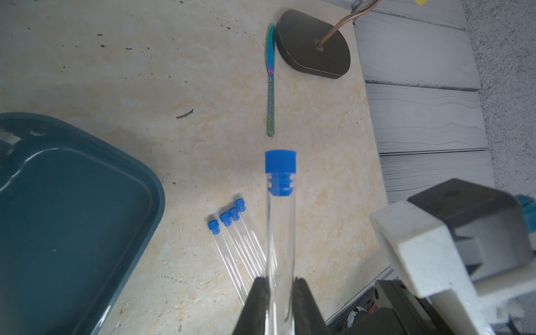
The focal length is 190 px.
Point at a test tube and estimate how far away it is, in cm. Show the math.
Position in the image: (280, 158)
Edges: (267, 242), (294, 242)
Size in pixels = 294 - 267 = 27 px
Actual size ≈ 1.2 cm
Distance from the camera = focal length * actual size / size in pixels = 190 * 1.2 / 27 = 8.4 cm
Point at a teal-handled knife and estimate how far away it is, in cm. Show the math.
Position in the image: (270, 52)
Edges: (270, 25), (270, 136)
Size in pixels = 136 - 25 = 111 px
Actual size ≈ 22.2 cm
Distance from the camera = focal length * actual size / size in pixels = 190 * 22.2 / 111 = 38.0 cm
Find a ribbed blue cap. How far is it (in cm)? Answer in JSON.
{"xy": [226, 218], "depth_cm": 31.0}
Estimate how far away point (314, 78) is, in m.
0.46
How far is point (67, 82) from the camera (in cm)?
23.2
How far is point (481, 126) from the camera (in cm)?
45.7
